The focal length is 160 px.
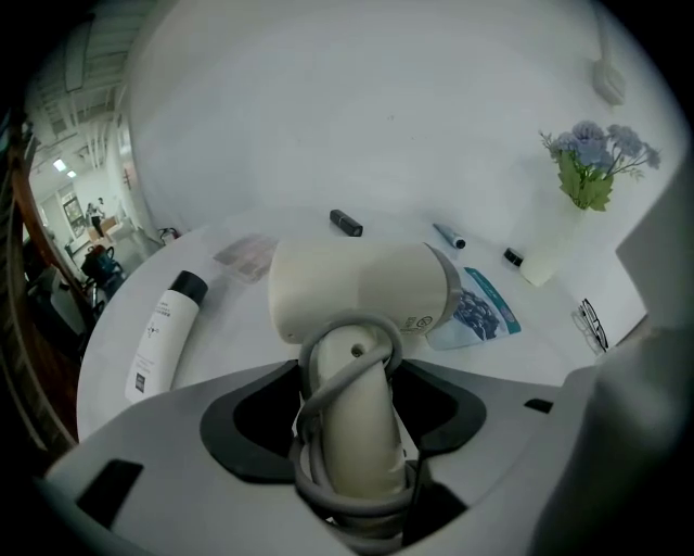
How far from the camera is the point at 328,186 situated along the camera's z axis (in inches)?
16.59

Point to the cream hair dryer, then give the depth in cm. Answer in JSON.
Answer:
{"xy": [358, 299], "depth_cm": 8.4}

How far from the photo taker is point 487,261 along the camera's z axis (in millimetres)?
259

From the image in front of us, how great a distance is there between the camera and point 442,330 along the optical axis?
0.139m

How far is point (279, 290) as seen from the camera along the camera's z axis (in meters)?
0.080

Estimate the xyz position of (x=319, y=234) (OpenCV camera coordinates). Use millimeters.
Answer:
(-42, -73, 256)

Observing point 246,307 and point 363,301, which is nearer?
point 363,301

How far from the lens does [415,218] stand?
37.6 cm

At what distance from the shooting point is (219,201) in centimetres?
61.7

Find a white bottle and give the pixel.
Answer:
(164, 331)

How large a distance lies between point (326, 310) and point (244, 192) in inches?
27.30

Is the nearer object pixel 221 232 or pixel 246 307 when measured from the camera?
pixel 246 307

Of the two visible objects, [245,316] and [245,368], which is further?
[245,316]

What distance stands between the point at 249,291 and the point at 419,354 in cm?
17.2

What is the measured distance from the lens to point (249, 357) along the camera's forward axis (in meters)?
0.108

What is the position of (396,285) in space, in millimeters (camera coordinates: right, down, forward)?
(28, 3, 87)

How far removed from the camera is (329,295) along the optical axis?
0.268ft

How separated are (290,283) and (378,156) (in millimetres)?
402

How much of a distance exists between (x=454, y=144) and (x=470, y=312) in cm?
35.5

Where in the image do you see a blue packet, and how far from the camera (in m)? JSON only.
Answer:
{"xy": [484, 310], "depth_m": 0.155}
